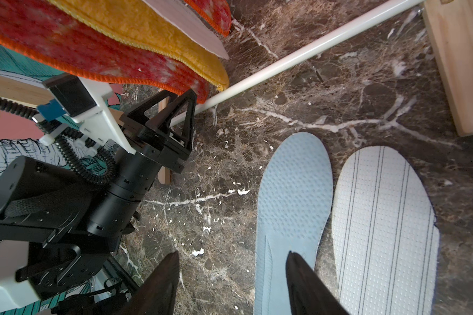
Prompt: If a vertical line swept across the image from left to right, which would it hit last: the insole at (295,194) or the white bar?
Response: The white bar

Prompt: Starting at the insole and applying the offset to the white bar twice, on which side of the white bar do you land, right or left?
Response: Right

